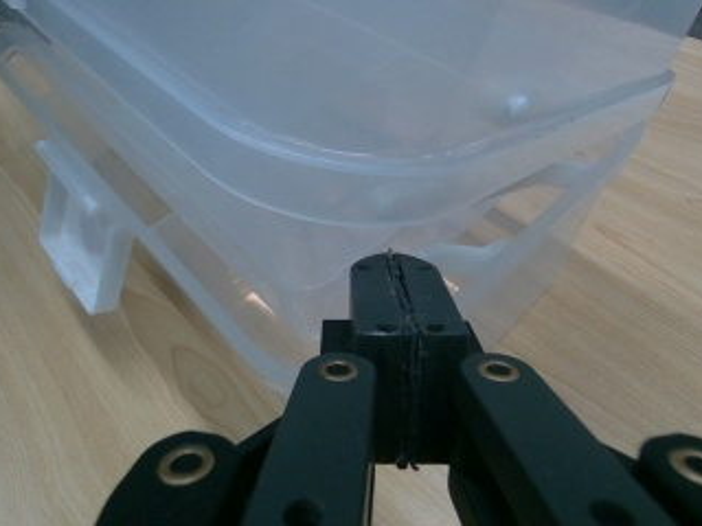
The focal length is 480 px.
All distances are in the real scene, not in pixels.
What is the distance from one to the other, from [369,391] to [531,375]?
0.081ft

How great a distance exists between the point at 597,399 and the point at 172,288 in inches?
9.02

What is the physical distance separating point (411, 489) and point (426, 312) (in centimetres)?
14.5

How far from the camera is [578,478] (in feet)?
0.17

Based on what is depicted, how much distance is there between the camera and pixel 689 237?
0.897 ft

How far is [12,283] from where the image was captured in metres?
0.29

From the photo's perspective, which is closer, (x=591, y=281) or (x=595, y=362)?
(x=595, y=362)

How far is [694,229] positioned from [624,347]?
9.9 centimetres

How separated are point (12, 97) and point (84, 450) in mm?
351

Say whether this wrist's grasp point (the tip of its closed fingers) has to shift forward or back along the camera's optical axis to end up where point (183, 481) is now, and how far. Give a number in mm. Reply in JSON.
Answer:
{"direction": "back", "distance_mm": 58}

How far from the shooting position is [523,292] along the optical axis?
9.26 inches

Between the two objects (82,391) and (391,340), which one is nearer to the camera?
(391,340)

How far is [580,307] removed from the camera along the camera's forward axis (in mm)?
251

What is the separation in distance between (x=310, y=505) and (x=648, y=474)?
0.04m

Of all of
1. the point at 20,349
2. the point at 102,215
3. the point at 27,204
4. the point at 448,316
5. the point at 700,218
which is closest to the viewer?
the point at 448,316

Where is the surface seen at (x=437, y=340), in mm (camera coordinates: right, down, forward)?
(15, 13, 80)

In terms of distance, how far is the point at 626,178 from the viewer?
30.5 centimetres

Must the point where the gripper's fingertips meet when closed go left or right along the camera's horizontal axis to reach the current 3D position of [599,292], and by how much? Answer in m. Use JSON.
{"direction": "right", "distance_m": 0.125}

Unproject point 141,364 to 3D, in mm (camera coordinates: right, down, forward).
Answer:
(-109, 53, 247)

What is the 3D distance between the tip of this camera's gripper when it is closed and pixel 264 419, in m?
0.14

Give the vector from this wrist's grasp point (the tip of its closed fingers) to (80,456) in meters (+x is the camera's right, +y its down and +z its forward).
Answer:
(-0.134, 0.084, 0.108)

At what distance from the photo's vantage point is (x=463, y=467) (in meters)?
0.08

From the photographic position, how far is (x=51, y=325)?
0.870ft

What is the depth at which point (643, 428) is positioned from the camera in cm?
21.2

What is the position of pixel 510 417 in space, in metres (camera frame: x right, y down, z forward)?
(0.021, 0.020, 0.062)

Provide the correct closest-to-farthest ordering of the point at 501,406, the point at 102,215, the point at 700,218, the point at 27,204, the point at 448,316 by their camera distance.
the point at 501,406 → the point at 448,316 → the point at 102,215 → the point at 700,218 → the point at 27,204
